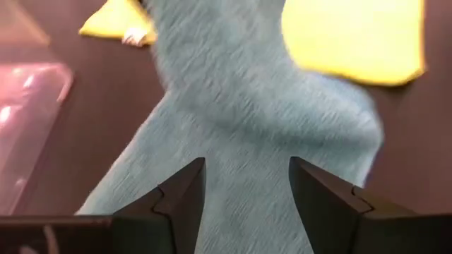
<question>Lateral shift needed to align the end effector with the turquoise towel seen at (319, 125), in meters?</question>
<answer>0.045 meters right, approximately.</answer>
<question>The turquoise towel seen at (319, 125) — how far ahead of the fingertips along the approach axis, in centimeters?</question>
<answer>Roughly 3.3 centimeters ahead of the tips.</answer>
